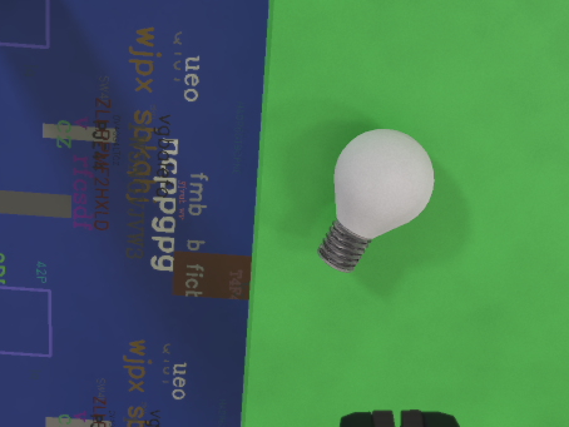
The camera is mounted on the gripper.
Where does the point at (540, 333) sit, left or right, with respect to the gripper? Format: JSON
Answer:
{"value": "right"}
Still short of the point at (540, 333) after the jaws advance 40cm straight ahead? Format: JSON
Answer:
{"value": false}
Give the along-axis distance from the fingertip plane to the bulb. (in cm) No need to be exact. Format: JSON
Answer:
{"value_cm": 20}
